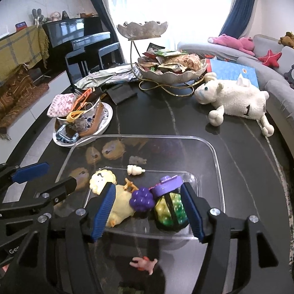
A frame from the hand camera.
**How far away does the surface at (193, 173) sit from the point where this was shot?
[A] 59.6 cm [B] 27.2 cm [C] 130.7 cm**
[B] 27.2 cm

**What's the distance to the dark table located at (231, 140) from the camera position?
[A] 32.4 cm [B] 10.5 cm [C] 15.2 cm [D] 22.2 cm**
[A] 32.4 cm

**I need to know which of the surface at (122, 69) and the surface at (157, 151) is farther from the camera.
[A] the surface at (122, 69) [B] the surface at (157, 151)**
[A] the surface at (122, 69)

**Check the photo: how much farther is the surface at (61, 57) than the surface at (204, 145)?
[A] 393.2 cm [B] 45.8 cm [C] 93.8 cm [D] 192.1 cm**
[C] 93.8 cm

